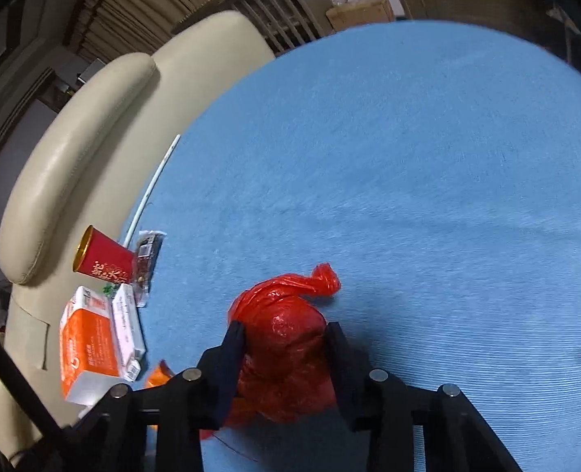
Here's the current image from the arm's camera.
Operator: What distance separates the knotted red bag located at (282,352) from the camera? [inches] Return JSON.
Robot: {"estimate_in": 4.2}
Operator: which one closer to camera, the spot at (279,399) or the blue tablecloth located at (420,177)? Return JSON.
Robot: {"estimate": "spot at (279,399)"}
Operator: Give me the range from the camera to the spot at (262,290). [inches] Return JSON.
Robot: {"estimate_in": 4.9}
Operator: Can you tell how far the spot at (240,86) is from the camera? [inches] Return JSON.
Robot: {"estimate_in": 16.3}
